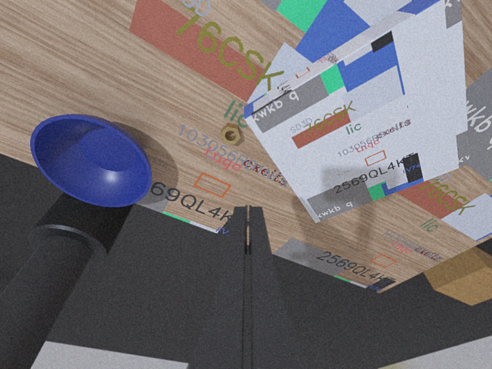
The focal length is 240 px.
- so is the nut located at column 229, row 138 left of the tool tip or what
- Yes
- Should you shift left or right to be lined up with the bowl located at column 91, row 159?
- Left
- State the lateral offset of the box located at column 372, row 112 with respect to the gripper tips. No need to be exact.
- Right 9 centimetres
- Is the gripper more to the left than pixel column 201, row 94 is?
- No
